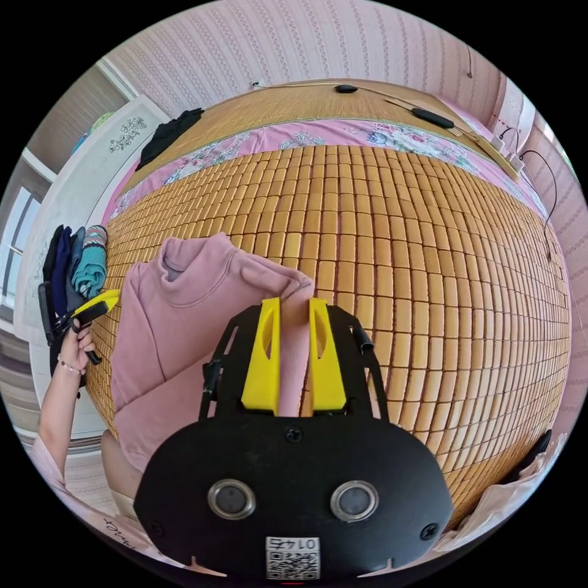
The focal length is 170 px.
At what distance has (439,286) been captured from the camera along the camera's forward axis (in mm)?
204

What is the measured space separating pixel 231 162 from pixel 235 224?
0.257m

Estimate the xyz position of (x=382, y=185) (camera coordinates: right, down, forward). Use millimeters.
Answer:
(171, -223, 264)

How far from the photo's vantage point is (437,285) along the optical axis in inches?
8.09

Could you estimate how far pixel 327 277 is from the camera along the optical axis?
244 millimetres

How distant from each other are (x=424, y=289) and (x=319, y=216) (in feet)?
0.670

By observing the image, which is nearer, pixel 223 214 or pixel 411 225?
pixel 411 225

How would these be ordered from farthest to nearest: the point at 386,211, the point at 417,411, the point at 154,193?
the point at 154,193 → the point at 386,211 → the point at 417,411

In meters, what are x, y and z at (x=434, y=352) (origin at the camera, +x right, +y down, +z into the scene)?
(0.197, 0.073, 0.187)

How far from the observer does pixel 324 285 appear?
0.243 m

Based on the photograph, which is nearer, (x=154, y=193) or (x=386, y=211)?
(x=386, y=211)

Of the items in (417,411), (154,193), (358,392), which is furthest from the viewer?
(154,193)

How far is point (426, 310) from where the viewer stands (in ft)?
0.665

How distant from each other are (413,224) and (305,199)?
0.197m

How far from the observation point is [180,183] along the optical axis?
42.6cm

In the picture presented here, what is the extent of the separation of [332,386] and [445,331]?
0.239 meters

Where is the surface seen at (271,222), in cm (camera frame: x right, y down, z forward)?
(-4.1, -14.0, 28.8)

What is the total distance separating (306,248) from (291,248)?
0.93 inches

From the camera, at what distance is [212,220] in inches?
12.85

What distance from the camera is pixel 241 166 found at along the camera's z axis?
354 mm

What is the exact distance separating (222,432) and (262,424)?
0.55 inches

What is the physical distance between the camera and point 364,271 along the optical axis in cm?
23.5

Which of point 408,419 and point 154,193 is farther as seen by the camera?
point 154,193
